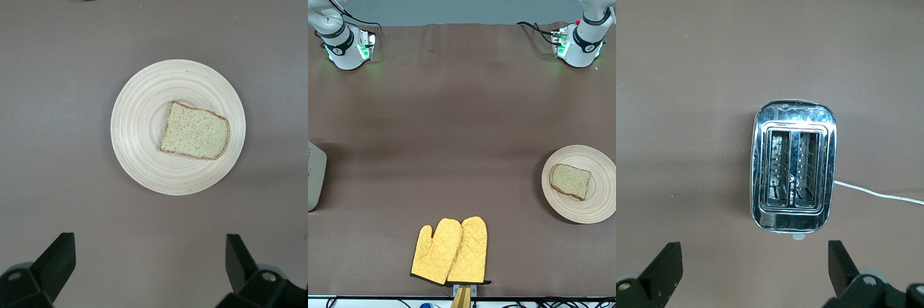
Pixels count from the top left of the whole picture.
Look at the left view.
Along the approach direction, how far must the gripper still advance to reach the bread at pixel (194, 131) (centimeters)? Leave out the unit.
42.6

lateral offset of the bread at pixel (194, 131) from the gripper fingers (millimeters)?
73 to the right

